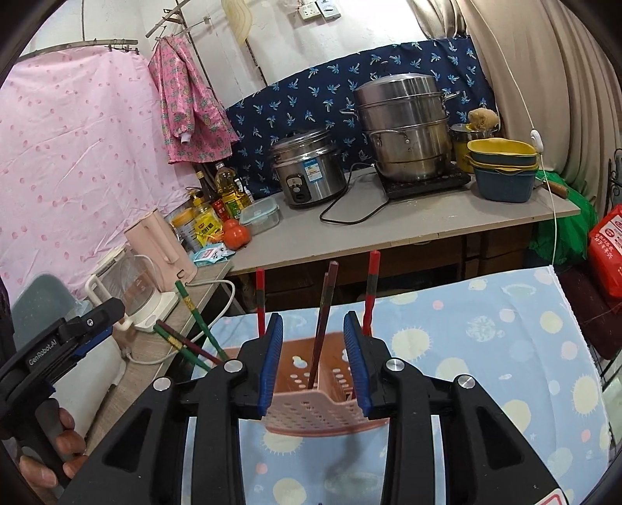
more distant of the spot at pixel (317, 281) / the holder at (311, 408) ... the spot at pixel (317, 281)
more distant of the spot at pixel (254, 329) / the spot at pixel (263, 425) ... the spot at pixel (254, 329)
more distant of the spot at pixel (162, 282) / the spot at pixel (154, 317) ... the spot at pixel (162, 282)
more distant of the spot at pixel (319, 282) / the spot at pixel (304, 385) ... the spot at pixel (319, 282)
